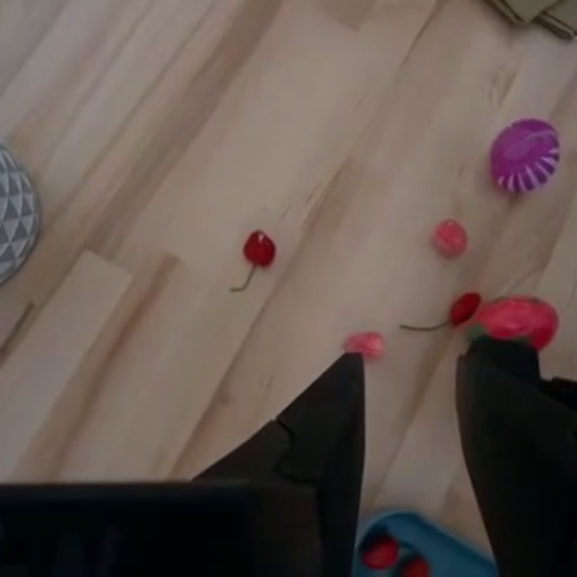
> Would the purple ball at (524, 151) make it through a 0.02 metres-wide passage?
Nope
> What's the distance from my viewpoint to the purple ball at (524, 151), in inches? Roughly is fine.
About 16 inches
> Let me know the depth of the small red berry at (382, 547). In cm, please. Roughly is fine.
About 35 centimetres
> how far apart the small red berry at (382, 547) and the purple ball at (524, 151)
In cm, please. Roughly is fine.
About 31 centimetres
